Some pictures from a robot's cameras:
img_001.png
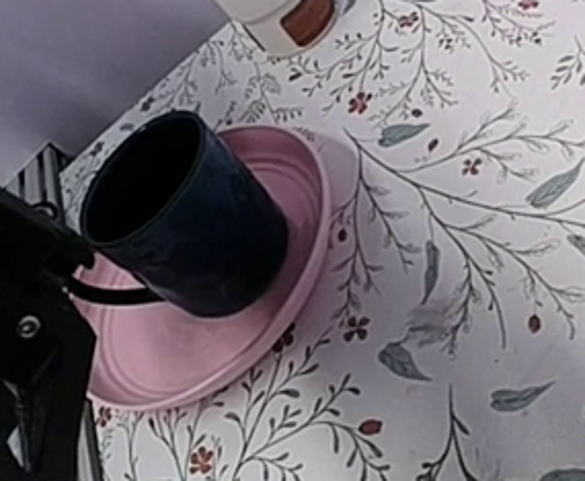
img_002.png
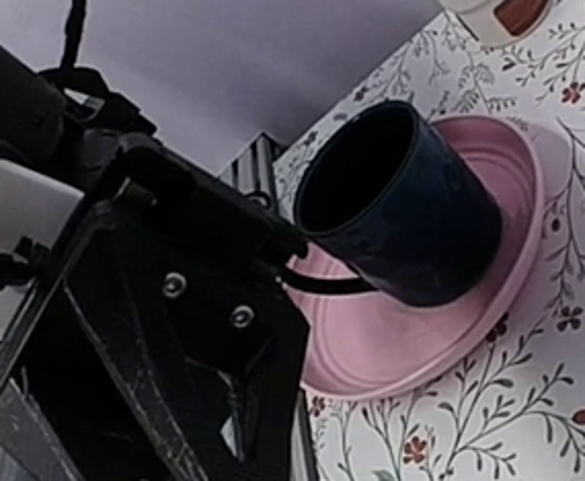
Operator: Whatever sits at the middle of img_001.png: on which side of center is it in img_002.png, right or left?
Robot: Right
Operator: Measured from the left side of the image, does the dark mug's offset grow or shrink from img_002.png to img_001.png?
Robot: Shrink
